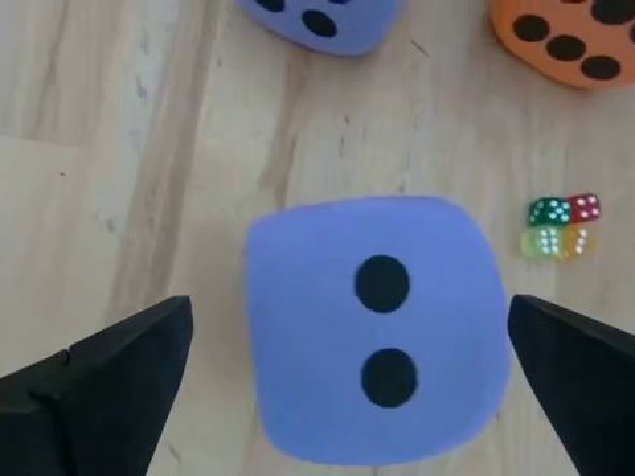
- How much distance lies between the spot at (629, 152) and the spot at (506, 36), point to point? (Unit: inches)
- 3.5 inches
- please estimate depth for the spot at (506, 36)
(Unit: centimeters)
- 21.0 centimeters
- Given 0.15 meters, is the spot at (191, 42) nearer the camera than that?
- No
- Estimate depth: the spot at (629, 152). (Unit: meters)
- 0.223 meters
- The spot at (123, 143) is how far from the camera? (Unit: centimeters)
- 19.7 centimeters
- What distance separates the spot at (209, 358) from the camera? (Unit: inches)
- 7.6 inches
